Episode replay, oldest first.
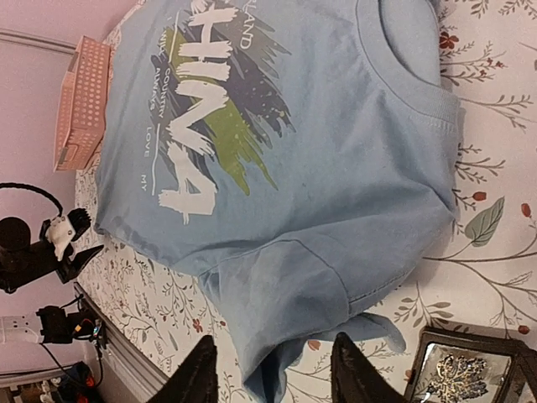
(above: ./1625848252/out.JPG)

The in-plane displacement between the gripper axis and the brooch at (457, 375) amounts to one hundred eleven millimetres to the right and sixty millimetres down.
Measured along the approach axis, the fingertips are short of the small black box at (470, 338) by seventeen millimetres.
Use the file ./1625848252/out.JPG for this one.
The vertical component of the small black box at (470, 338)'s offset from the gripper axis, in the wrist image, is forty-one millimetres down.
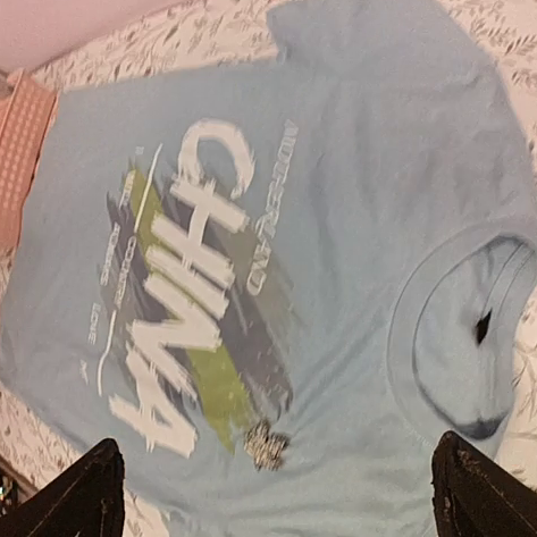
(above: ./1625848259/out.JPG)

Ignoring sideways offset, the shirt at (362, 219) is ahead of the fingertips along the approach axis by two hundred nineteen millimetres.
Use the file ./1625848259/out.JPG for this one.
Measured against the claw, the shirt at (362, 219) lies right.
